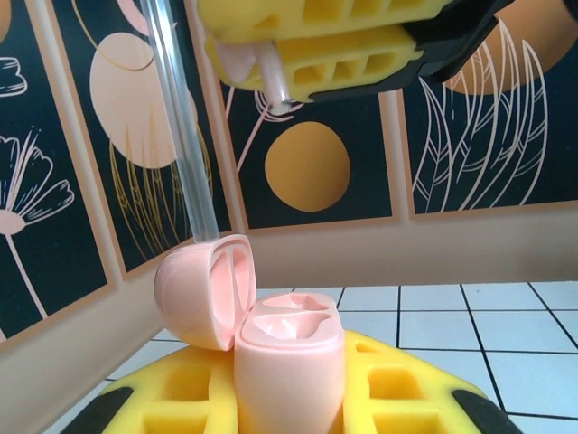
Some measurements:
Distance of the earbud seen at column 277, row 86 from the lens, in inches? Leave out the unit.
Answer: 3.6
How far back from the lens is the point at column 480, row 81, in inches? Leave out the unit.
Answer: 23.2
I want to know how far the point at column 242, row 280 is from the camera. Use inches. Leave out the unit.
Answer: 3.4
